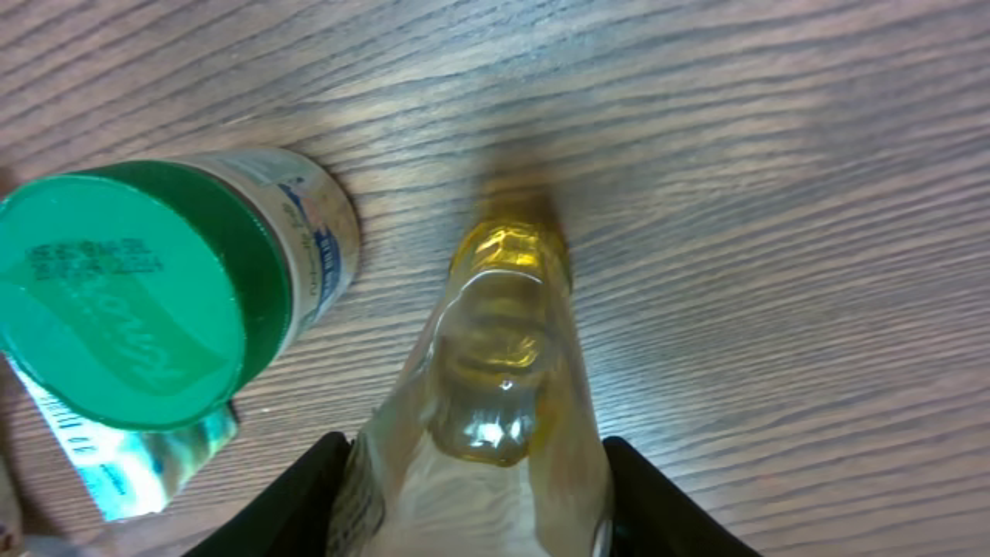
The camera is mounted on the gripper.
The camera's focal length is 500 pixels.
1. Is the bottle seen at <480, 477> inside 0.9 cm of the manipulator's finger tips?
no
